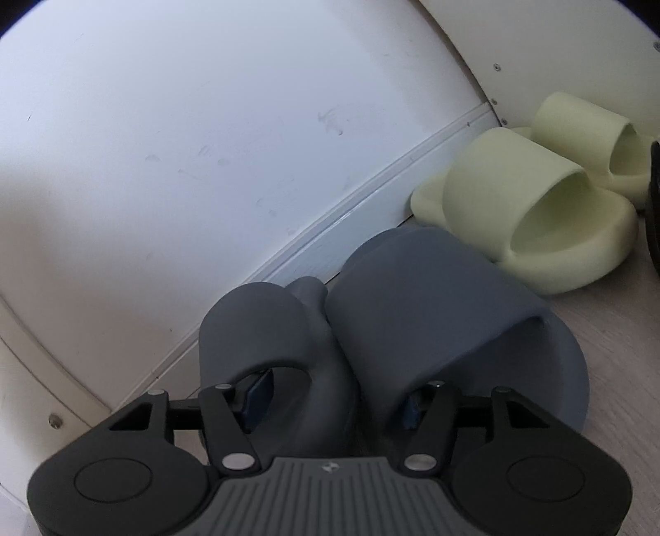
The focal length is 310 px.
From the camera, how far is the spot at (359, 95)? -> About 28.9cm.
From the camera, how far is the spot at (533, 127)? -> About 20.1cm.
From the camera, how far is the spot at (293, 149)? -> About 30.1cm.
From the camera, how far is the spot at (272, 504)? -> About 4.3cm.
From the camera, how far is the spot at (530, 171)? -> About 15.8cm.
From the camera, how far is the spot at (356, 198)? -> About 33.3cm.
